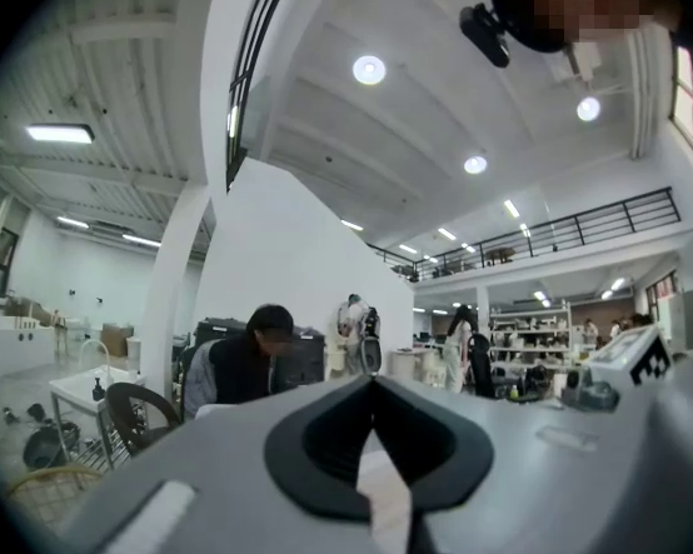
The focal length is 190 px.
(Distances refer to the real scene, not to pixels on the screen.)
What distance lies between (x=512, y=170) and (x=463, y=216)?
266.0 centimetres

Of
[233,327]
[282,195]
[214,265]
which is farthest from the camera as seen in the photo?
[282,195]

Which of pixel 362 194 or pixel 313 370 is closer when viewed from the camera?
pixel 313 370

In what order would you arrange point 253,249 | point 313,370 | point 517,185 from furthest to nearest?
point 517,185
point 253,249
point 313,370

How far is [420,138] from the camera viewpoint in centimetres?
438.9

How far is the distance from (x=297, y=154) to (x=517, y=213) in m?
8.299

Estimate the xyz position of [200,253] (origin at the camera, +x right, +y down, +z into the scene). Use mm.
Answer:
(-3665, -615, 4172)

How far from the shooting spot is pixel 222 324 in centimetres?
167.1

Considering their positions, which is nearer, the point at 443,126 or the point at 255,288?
the point at 255,288

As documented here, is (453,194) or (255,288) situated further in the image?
(453,194)

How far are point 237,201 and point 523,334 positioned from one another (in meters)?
6.630

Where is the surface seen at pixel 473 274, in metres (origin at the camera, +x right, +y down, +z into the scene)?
(3.376, -0.092, 4.363)

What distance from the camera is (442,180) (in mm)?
5592

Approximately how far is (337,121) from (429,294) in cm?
596.9

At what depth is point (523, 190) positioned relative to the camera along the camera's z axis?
14.860 ft

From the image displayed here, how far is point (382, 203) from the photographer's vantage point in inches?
284.02

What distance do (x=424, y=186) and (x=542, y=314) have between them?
5448mm

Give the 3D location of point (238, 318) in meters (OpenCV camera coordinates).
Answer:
(-1.450, 0.536, 2.333)

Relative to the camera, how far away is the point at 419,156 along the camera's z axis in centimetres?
499.1

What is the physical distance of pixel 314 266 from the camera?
3.033 metres

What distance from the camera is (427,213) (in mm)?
7241

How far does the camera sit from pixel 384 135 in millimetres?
4565

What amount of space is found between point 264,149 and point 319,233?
3.292 m
